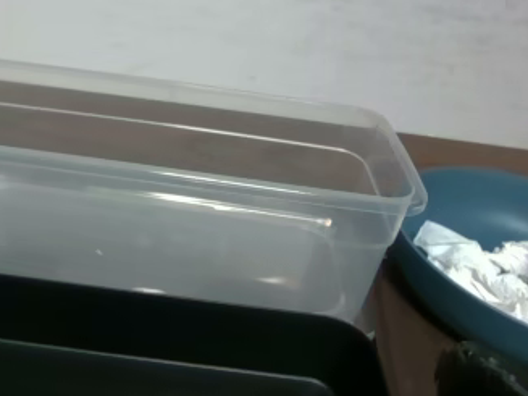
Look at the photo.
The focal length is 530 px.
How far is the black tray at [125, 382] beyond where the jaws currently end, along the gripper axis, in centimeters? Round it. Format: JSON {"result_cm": 14}
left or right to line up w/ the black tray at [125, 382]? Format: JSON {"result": "left"}
